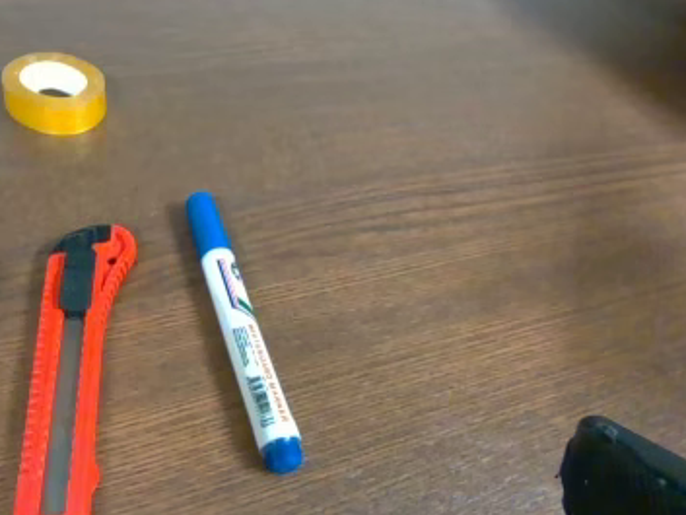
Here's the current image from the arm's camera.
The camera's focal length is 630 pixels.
- So how far away from us is pixel (558, 360) in this picture?
- around 0.305 metres
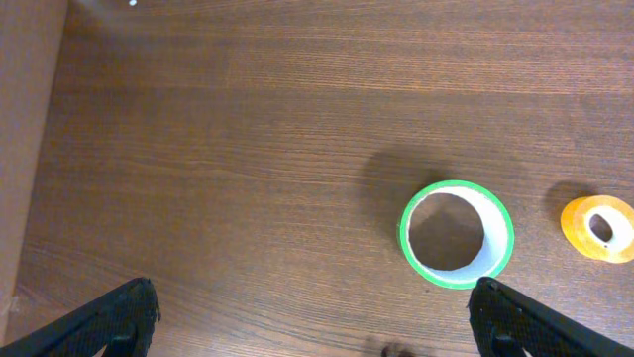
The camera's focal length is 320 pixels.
- So how far away from us is pixel (456, 211) in this picture?
- around 0.315 metres
